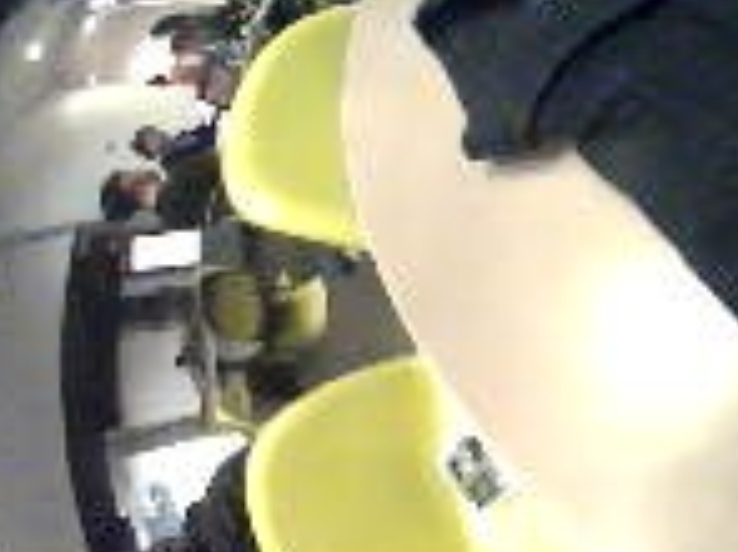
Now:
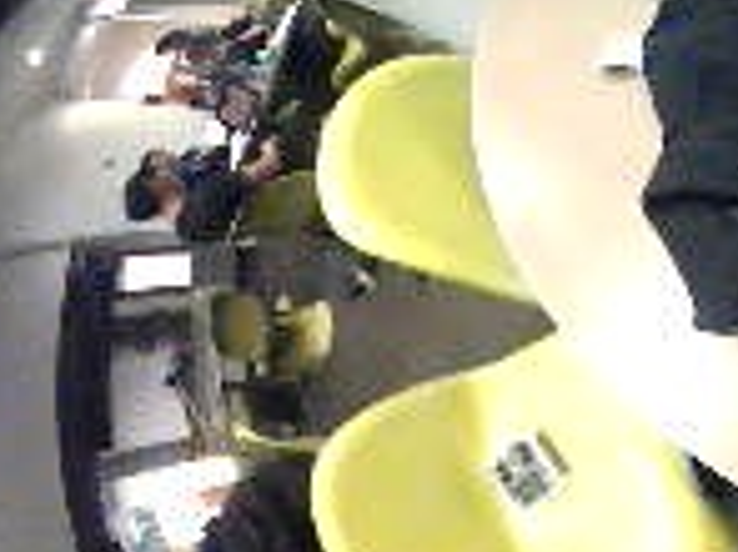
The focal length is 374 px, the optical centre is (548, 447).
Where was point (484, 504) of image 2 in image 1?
[436, 502]
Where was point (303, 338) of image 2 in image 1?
[297, 316]
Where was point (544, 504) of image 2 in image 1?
[498, 506]
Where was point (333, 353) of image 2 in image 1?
[329, 331]
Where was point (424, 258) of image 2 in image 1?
[316, 225]
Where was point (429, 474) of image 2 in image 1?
[370, 469]
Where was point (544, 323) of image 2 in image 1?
hidden
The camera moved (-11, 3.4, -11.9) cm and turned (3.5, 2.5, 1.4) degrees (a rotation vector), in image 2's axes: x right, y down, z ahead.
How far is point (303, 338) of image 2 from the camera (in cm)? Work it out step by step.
Same point in image 1: (297, 316)
Lens distortion: too large to triangulate
Depth ~ 225.2 cm
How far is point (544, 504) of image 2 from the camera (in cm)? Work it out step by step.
Same point in image 1: (498, 506)
Lens distortion: small
Without the rotation = (498, 506) rotated by (-3.5, -2.5, -1.4) degrees = (482, 532)
Shift in x = 482 - 544 = -62 px
Pixels from centre = 482 - 548 = -66 px
Depth = (focal length * move right - pixels from centre * move ahead) / shift = (374 * (-11) - (-66) * (-11.9)) / (-62) = (-4114 - 785.4) / (-62) = -4899.4 / (-62) = 79.0 cm
